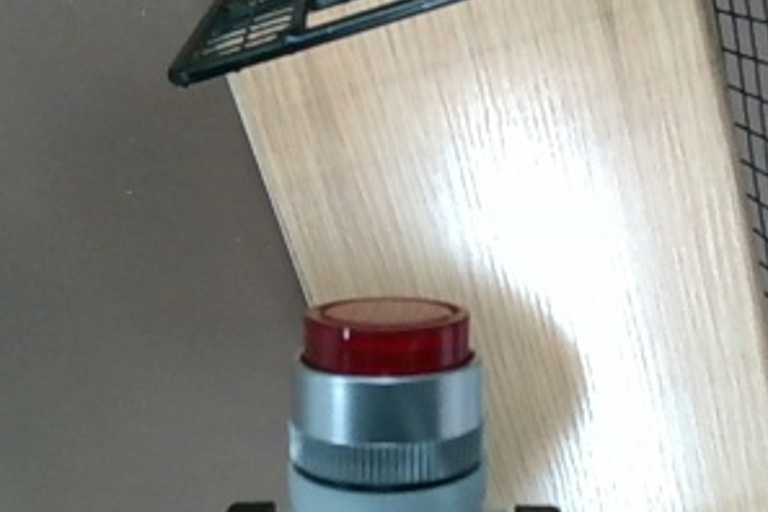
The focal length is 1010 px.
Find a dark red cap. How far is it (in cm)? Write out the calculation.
Position in the image: (358, 334)
Edge pixels: (306, 337), (469, 337)
Size in pixels = 469 − 306 = 163 px
Physical size ≈ 2.4 cm
Distance = focal length × physical size ÷ size in pixels = 1010 × 2.4 ÷ 163 = 14.9 cm
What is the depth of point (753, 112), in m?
0.506
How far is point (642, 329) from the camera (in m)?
0.350
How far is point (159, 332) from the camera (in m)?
0.500
